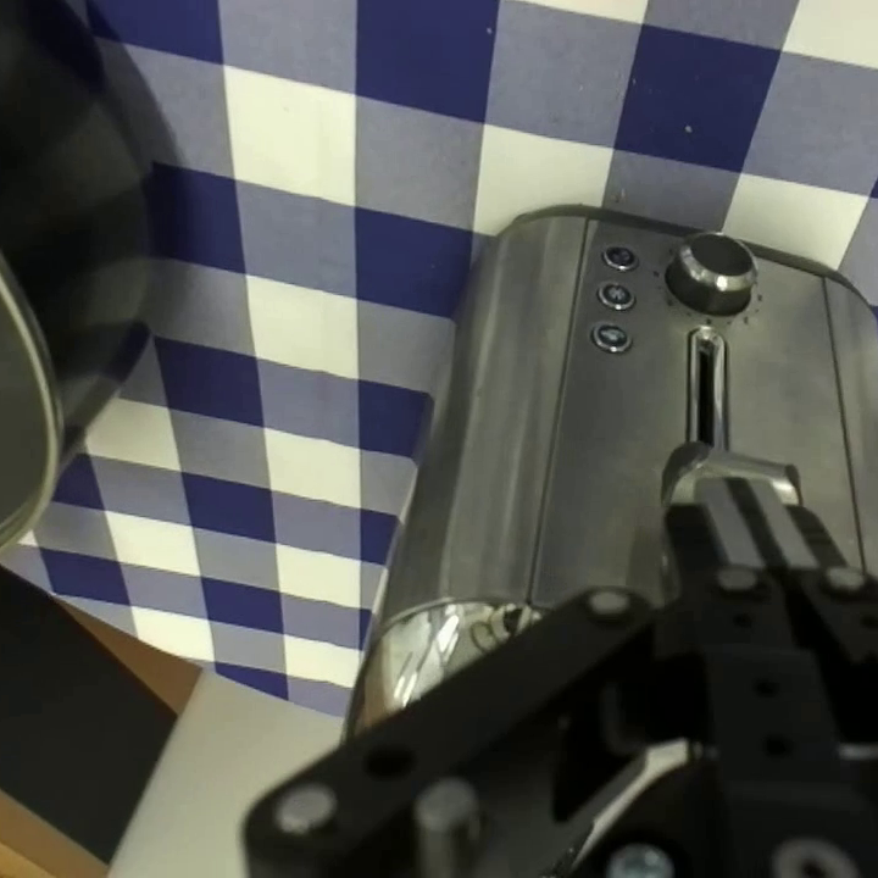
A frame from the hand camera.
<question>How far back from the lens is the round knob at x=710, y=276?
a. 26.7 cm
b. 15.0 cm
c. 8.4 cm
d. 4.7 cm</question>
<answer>a</answer>
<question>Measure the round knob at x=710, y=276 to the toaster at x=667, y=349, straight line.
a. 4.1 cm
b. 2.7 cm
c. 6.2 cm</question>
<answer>b</answer>
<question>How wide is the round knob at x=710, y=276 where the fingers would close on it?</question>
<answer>2.5 cm</answer>
